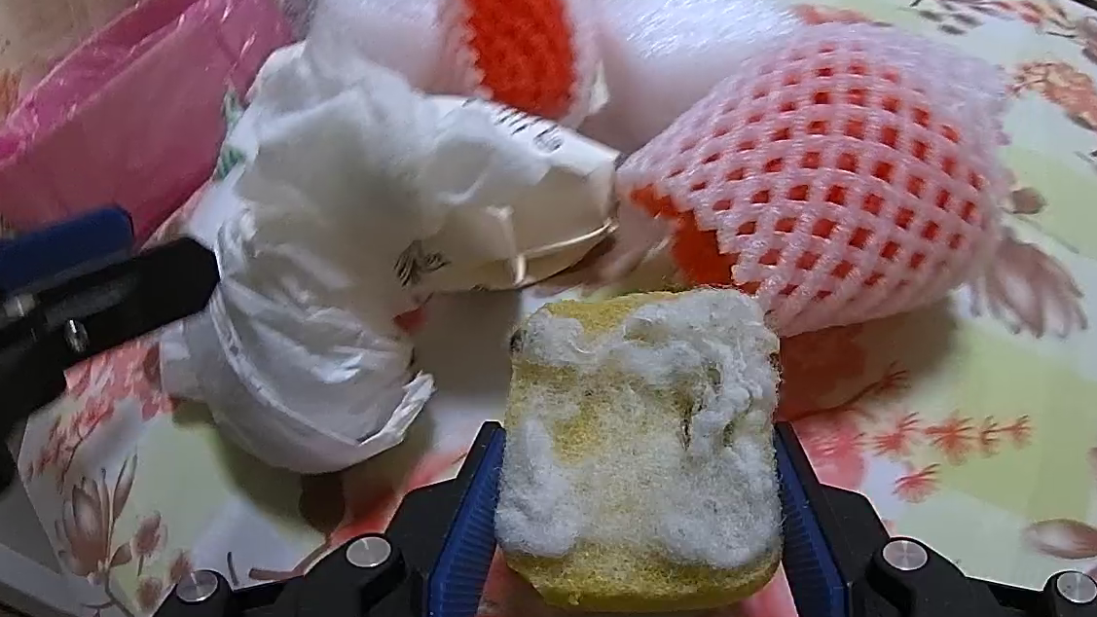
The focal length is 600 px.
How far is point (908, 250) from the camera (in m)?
0.13
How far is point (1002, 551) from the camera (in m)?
0.13
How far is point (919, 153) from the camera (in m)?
0.13
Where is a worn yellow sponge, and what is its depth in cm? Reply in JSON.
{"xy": [641, 457], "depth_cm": 10.8}
